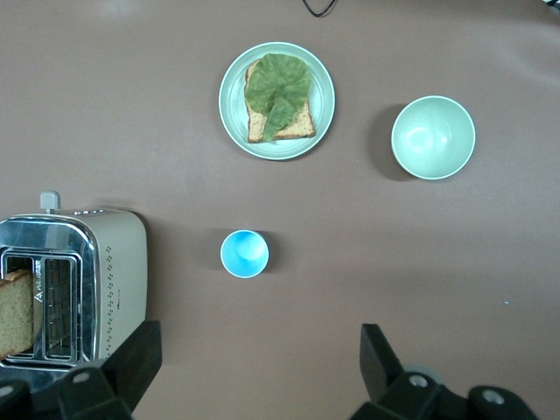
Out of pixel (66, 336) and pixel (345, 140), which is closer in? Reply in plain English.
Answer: Checking pixel (66, 336) against pixel (345, 140), the one with less depth is pixel (66, 336).
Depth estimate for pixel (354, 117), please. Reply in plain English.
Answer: By my estimate, pixel (354, 117) is 60.0cm from the camera.
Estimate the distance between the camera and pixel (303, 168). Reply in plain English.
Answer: The distance between the lens and pixel (303, 168) is 60.9cm.
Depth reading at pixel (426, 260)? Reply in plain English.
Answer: Looking through the camera, pixel (426, 260) is about 61.4cm away.
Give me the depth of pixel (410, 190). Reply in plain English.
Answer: Pixel (410, 190) sits 60.6cm from the camera.
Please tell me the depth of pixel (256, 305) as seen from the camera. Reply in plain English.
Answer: The depth of pixel (256, 305) is 63.1cm.
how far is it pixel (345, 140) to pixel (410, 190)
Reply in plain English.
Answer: The Euclidean distance from pixel (345, 140) to pixel (410, 190) measures 14.8cm.
